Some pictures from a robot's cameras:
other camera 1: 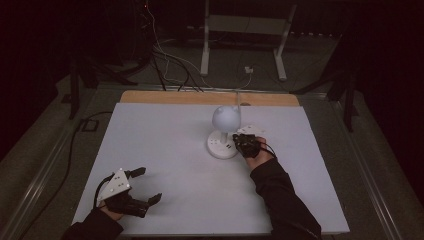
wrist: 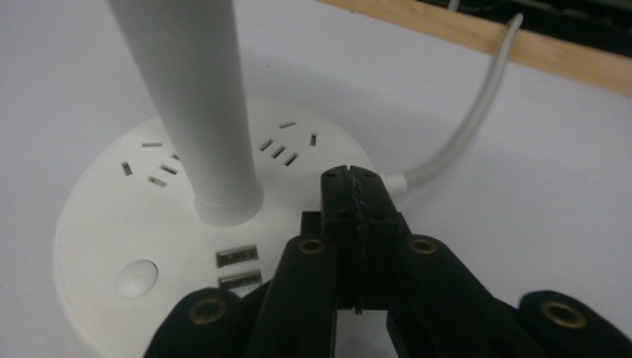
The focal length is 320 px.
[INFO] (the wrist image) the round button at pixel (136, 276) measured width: 12 mm.
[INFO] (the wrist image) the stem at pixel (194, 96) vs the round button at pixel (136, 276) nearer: The stem.
